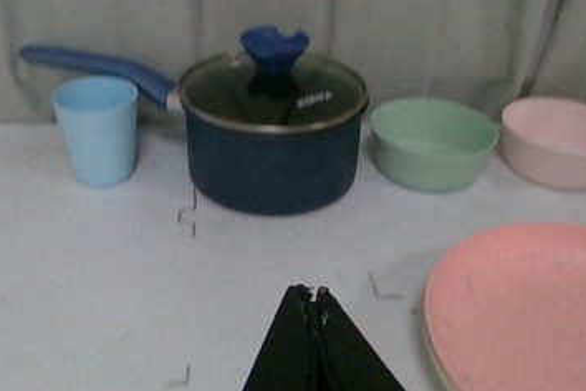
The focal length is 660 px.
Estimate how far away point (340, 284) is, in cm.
49.9
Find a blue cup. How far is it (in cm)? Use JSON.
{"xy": [93, 105], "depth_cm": 62.0}
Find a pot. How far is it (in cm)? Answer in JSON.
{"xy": [240, 166], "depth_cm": 54.8}
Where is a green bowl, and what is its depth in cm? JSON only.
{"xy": [417, 154], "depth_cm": 58.7}
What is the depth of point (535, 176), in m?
0.619
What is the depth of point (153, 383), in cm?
41.8
